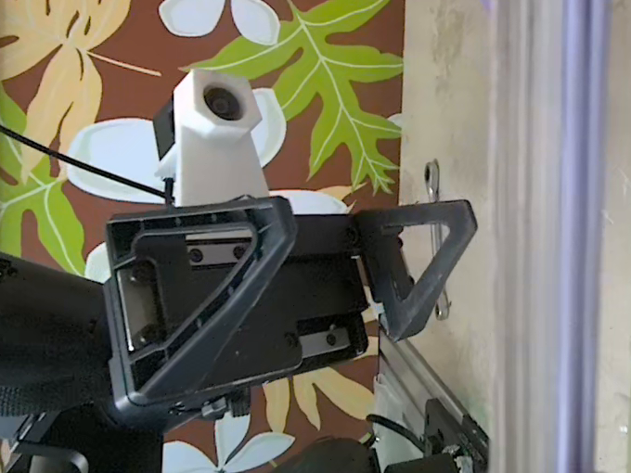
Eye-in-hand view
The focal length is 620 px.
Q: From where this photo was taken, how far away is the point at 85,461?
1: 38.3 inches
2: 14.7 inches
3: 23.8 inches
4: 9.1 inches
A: 2
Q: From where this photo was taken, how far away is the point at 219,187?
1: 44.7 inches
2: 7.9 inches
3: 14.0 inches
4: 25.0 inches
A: 3
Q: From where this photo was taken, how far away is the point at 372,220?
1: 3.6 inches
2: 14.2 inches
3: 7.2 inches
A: 2
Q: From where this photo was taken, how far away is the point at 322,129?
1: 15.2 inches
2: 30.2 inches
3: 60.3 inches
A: 2
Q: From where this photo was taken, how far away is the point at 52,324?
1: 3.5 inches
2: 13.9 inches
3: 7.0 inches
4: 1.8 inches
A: 2
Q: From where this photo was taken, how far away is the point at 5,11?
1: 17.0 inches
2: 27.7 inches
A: 2
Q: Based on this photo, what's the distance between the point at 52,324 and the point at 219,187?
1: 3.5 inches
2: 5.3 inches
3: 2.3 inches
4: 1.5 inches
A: 1
